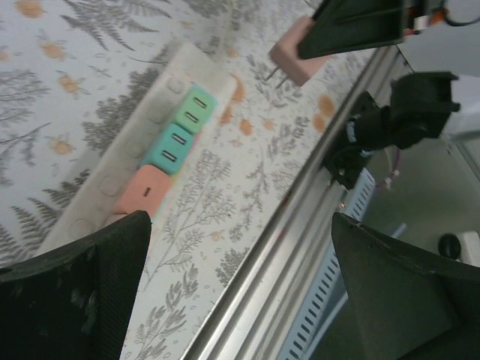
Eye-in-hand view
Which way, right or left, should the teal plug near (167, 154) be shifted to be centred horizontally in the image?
right
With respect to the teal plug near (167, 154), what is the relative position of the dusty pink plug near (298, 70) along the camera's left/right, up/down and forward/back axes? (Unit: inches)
right: 4.3; up: 2.9; forward: 0.8
